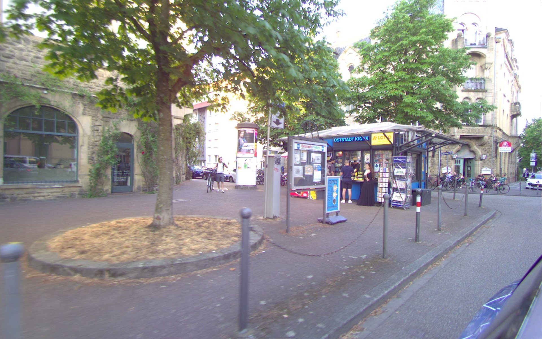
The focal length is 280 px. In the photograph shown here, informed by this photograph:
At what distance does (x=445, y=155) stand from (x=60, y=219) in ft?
91.5

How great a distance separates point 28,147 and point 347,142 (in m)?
15.4

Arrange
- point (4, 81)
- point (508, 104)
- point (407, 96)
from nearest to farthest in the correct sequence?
1. point (4, 81)
2. point (407, 96)
3. point (508, 104)

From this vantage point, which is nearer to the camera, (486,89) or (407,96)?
(407,96)

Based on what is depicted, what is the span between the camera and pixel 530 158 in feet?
170

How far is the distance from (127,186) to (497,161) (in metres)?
29.6

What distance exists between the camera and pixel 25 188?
10.1 m

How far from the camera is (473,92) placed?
24.1m

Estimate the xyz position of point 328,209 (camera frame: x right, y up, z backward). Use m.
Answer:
(1.57, -1.07, -7.18)

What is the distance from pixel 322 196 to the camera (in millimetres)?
7018

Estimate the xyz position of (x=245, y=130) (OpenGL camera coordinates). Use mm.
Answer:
(-1405, 2149, -17693)

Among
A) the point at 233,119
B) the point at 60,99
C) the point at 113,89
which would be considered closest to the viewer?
the point at 113,89

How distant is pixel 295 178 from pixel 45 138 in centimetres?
1471

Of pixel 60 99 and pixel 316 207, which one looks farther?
pixel 60 99

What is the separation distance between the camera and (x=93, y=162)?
11.0m

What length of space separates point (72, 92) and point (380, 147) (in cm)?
1224

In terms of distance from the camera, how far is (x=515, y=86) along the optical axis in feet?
110

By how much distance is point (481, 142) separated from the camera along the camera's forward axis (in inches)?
979

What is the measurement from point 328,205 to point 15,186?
10778 mm

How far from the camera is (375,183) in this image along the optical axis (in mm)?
10515

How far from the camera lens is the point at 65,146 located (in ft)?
49.4

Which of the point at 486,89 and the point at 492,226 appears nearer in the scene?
the point at 492,226

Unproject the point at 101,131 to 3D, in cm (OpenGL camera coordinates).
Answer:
(-695, 141, -1176)
